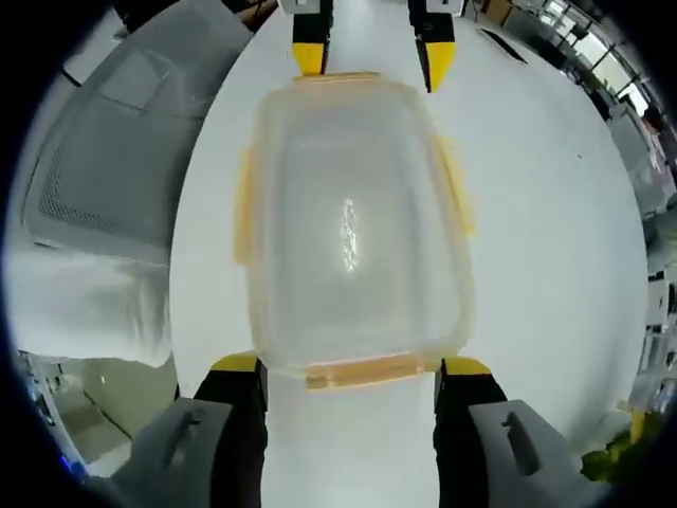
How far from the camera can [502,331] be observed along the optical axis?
15.9 centimetres

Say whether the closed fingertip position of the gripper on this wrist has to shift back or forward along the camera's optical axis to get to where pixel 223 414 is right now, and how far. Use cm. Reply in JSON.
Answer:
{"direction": "back", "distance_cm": 7.5}

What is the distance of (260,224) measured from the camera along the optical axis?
170mm

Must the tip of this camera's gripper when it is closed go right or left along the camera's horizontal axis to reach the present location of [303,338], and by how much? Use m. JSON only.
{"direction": "left", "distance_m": 0.044}

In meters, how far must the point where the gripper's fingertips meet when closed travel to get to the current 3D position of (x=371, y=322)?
0.034

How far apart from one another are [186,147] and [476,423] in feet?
1.096

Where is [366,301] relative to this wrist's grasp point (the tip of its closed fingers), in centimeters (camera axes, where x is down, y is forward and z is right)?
(-2.3, 3.4, 0.3)

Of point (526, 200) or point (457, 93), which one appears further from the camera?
point (457, 93)

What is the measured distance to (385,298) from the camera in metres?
0.162

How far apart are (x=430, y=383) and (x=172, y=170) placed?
33.3 cm

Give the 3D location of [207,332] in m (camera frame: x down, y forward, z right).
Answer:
(0.064, 0.156, -0.118)

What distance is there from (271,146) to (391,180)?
114 mm

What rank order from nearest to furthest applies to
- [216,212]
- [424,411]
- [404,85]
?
1. [424,411]
2. [216,212]
3. [404,85]

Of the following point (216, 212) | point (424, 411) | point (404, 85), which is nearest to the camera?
point (424, 411)

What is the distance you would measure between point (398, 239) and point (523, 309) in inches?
5.67

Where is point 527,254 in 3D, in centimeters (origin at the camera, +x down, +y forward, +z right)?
(-0.3, 17.0, 17.9)

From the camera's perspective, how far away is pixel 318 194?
17.4cm

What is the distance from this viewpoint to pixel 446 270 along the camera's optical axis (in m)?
0.166

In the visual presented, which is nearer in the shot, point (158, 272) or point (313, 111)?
point (158, 272)

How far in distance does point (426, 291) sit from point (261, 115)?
231 mm

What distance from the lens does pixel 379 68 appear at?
0.200 meters

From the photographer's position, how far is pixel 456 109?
0.193m

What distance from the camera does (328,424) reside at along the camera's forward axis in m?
0.147

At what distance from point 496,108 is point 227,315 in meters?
0.388

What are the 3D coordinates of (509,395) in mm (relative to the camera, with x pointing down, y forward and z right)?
(139, 149, 164)

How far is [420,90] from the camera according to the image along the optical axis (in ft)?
0.641

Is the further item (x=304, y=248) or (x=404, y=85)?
(x=404, y=85)
